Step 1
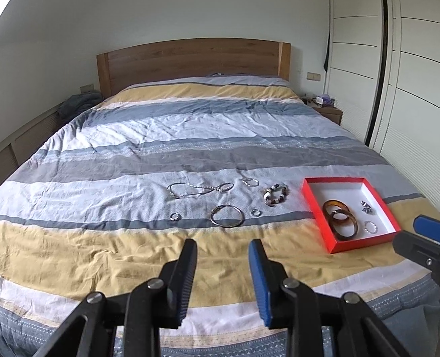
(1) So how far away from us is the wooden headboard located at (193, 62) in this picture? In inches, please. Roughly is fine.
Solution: Around 66 inches.
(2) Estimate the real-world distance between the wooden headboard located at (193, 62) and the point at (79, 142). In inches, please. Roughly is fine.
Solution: Around 52 inches.
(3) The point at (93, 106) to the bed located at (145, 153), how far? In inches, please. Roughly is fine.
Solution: Around 57 inches.
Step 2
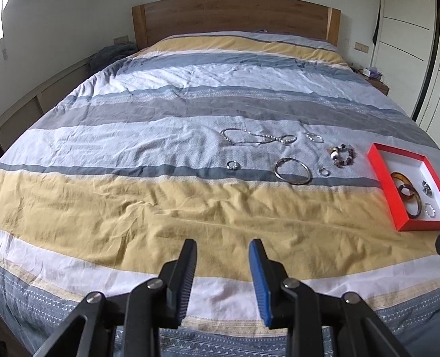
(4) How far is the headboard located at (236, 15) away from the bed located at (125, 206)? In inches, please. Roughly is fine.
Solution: Around 71 inches.
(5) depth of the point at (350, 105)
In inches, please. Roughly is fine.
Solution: Around 24 inches.
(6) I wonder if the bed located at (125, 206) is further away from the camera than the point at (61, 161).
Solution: No.
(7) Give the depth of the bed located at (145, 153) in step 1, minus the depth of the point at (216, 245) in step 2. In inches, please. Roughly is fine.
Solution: 17 inches.
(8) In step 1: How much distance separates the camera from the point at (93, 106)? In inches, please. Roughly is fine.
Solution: Around 63 inches.
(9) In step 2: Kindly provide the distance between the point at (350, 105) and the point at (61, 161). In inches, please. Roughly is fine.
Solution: Around 36 inches.
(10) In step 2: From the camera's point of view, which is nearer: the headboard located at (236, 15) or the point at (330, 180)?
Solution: The point at (330, 180).
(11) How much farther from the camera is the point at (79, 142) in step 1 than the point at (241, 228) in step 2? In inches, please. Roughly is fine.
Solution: 21 inches.
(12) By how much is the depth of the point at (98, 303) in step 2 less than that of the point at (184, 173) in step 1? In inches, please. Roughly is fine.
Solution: 20 inches.
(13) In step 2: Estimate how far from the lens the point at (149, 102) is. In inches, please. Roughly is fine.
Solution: Around 23 inches.
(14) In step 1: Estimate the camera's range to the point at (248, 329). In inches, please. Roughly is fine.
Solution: Around 9 inches.
